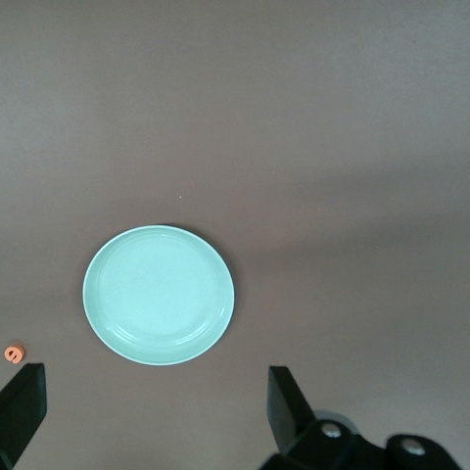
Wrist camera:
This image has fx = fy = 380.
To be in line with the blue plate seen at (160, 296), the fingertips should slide 2.1 cm to the left.
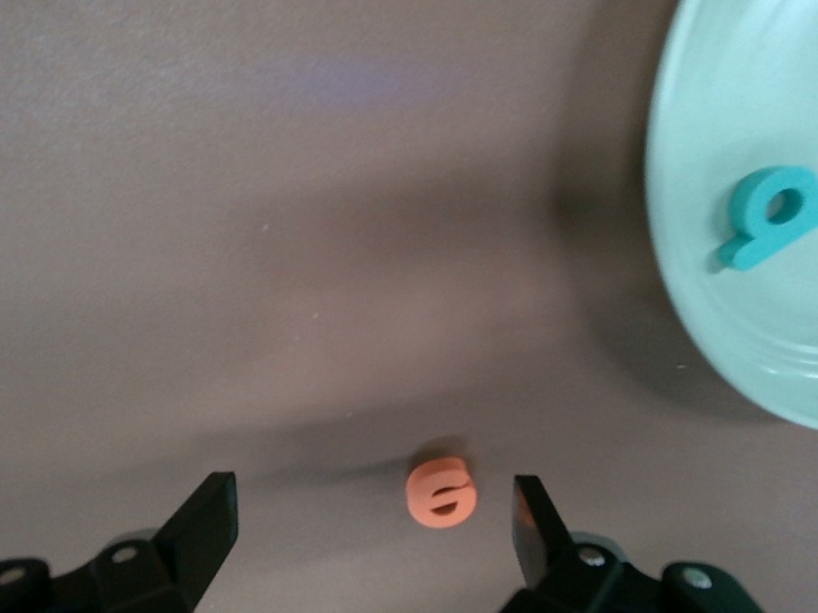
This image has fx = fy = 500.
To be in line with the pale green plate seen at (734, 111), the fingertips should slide 10.7 cm to the right.
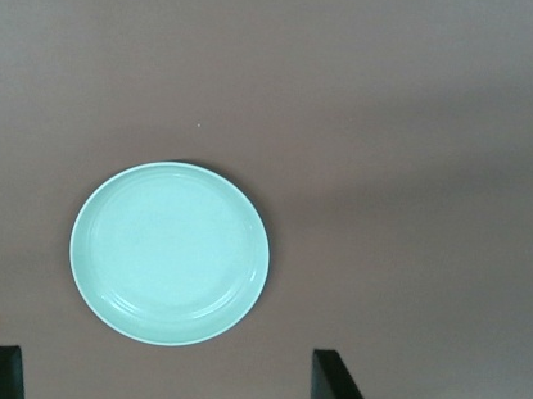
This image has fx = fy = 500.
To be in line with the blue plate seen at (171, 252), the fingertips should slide 2.1 cm to the left.
